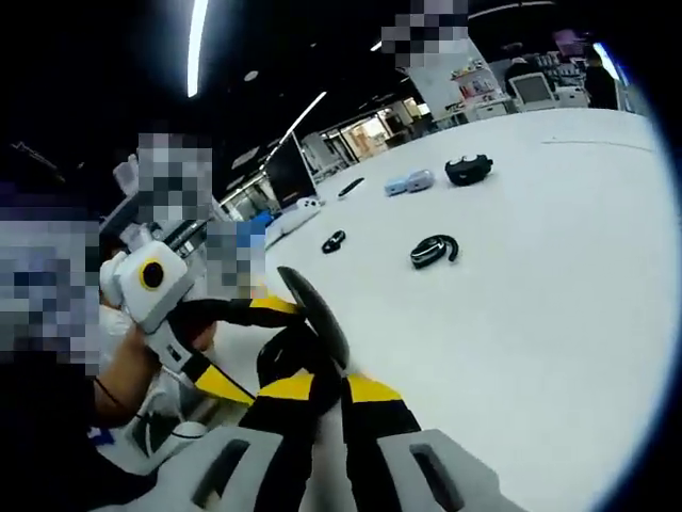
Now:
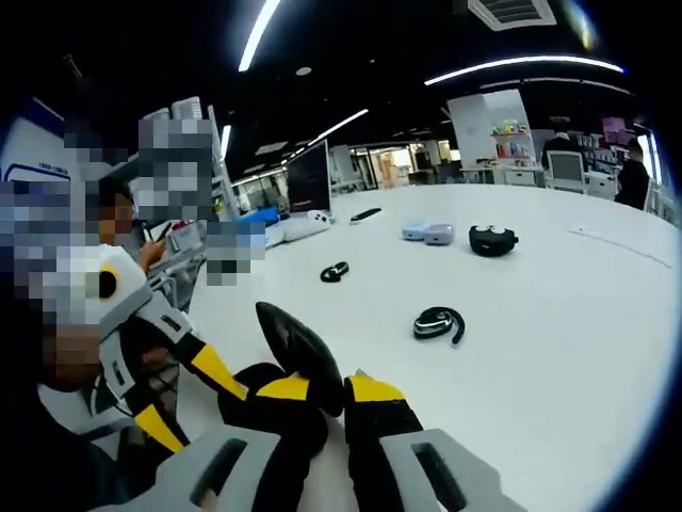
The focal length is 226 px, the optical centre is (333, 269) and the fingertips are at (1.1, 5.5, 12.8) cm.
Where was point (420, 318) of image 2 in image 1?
[415, 249]
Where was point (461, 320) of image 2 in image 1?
[454, 241]
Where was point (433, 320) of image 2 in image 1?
[427, 247]
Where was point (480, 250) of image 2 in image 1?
[459, 181]
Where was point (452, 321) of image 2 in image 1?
[445, 244]
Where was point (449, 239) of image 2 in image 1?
[429, 182]
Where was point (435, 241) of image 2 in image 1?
[416, 187]
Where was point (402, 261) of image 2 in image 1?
[391, 214]
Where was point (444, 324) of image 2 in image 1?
[438, 247]
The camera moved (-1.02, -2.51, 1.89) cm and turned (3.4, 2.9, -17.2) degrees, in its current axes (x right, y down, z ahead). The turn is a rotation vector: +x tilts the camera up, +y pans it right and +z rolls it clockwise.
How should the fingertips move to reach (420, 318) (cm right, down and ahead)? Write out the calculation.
In image 1: (415, 249)
Lens distortion: too large to triangulate
Depth by eye ≈ 17.2 cm
Right of the camera ≈ 7.1 cm
Down from the camera ≈ 4.0 cm
Offset = (right, down, depth) - fingertips = (7.1, 4.0, 17.2) - (1.1, 5.5, 12.8) = (6.0, -1.5, 4.4) cm
Would the fingertips close on that exact spot? no
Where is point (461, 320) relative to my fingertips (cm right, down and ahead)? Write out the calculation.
In image 1: (454, 241)
Lens distortion: too large to triangulate
Depth by eye ≈ 15.7 cm
Right of the camera ≈ 10.4 cm
Down from the camera ≈ 4.1 cm
Offset = (right, down, depth) - fingertips = (10.4, 4.1, 15.7) - (1.1, 5.5, 12.8) = (9.3, -1.4, 2.9) cm
Would the fingertips close on that exact spot? no
